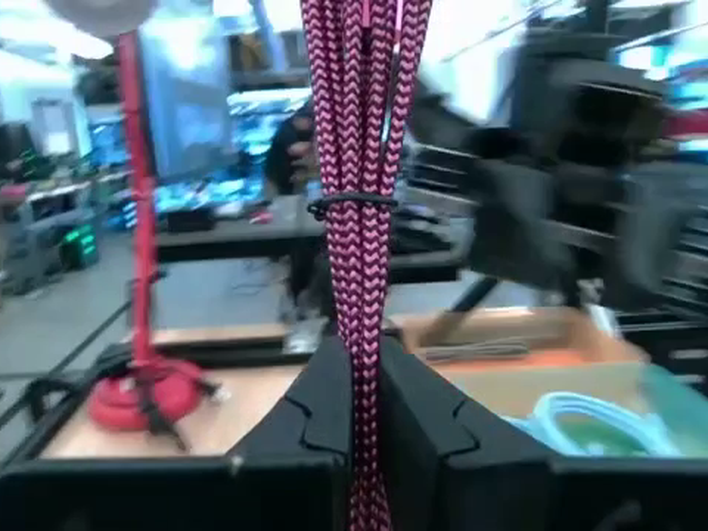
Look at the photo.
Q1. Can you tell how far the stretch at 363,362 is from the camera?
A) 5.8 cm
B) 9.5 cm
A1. B

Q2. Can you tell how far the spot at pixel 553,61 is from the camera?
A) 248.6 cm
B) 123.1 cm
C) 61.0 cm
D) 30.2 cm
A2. D

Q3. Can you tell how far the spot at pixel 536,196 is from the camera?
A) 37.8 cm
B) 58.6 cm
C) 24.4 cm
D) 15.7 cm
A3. C

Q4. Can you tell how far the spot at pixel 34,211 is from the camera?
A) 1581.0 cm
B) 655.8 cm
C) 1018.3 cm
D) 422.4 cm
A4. D

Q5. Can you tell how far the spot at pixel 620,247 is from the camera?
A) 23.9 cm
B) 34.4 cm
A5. A

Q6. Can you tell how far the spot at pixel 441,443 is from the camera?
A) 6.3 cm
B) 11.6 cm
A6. A

